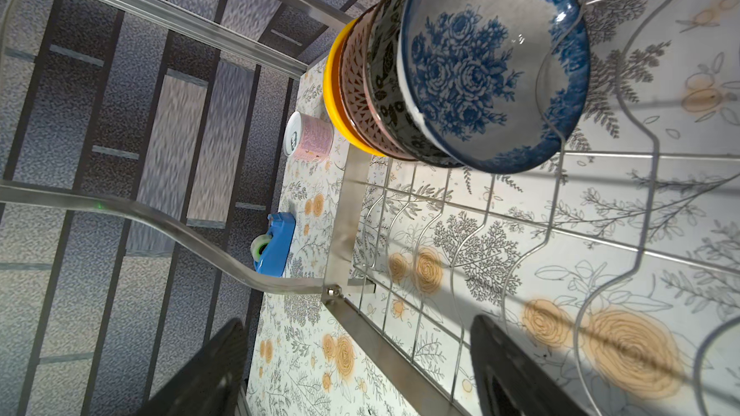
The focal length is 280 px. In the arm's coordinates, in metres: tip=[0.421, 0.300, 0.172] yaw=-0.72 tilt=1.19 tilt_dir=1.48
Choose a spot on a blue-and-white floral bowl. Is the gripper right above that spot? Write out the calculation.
Blue-and-white floral bowl: pixel (489, 58)
Spot straight below the gripper: (564, 318)
Offset right in the picture ≈ 0.012 m (as if seen from straight overhead; perspective puts the point's pixel left of the landing spot)
Offset up in the picture ≈ 0.156 m
Picture right, in the arm's axes = (cos(yaw), sin(yaw)) = (cos(-0.72), sin(-0.72)) = (0.752, -0.659)
Picture up, in the arm's axes = (-sin(yaw), cos(yaw)) = (0.659, 0.752)
Move = offset right · picture right + offset up · picture up = 0.012 · (0.752, -0.659) + 0.156 · (0.659, 0.752) = (0.112, 0.109) m
Goal = tip + move = (0.421, 0.300) + (0.112, 0.109) = (0.533, 0.409) m
Length of the move = √(0.112² + 0.109²) = 0.156 m
Lined up (within 0.02 m)? 0.156 ≥ 0.02, so no
